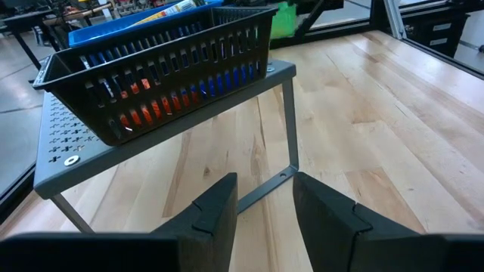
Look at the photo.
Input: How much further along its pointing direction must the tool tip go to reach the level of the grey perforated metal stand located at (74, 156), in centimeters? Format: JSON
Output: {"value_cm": 5.1}
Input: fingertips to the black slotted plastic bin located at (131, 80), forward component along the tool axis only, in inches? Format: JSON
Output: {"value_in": 2.0}
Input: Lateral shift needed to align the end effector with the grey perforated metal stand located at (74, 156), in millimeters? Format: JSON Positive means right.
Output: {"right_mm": -123}
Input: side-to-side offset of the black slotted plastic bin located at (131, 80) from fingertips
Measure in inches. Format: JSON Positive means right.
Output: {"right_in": -3.0}
